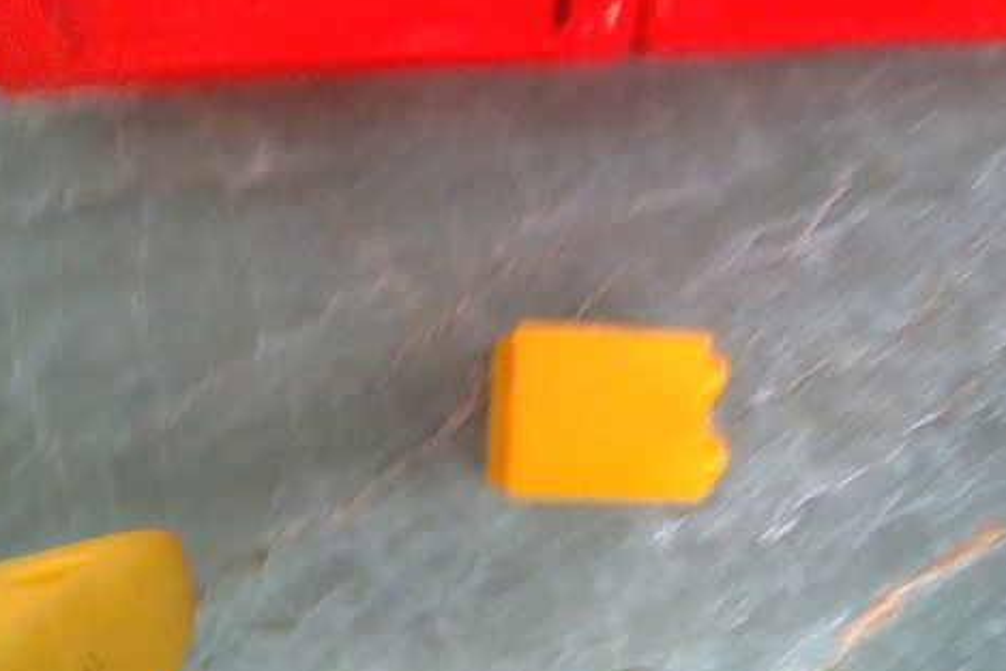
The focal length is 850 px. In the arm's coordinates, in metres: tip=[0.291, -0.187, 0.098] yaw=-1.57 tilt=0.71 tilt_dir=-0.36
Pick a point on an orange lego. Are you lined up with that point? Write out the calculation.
Orange lego: at (605, 412)
Where the gripper would land if it went straight down: (478, 506)
Gap right in the image ≈ 0.019 m
Gap up in the image ≈ 0.019 m
Image right, in the arm's axes = (cos(yaw), sin(yaw)) = (cos(-1.57), sin(-1.57)) = (0.001, -1.000)
Image up, in the arm's axes = (-sin(yaw), cos(yaw)) = (1.000, 0.001)
Move = gap right × image right + gap up × image up = 0.019 × (0.001, -1.000) + 0.019 × (1.000, 0.001) = (0.019, -0.019) m
New position = tip + move = (0.291, -0.187) + (0.019, -0.019) = (0.310, -0.206) m
Distance to move = √(0.019² + (-0.019)²) = 0.027 m
Lined up (within 0.02 m)? 0.027 ≥ 0.02, so no
